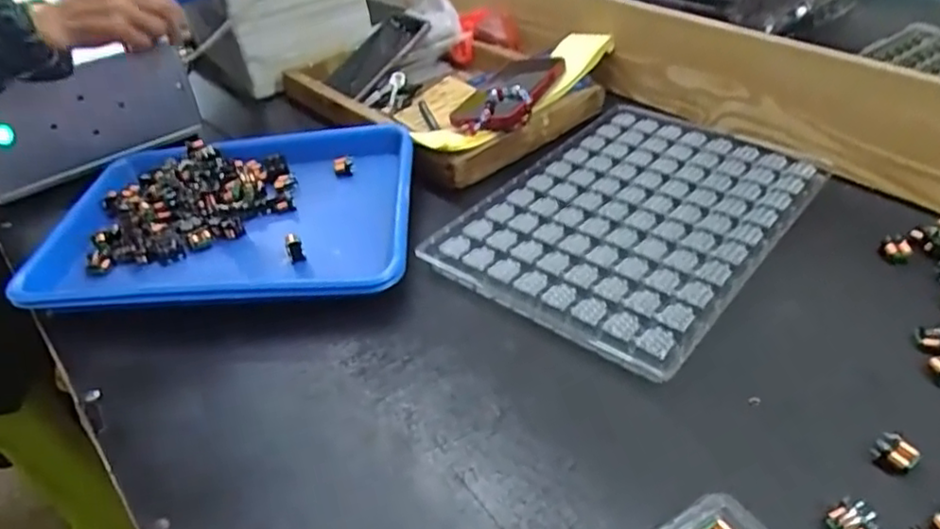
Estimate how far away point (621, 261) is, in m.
0.608
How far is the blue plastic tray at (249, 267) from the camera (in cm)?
63.6
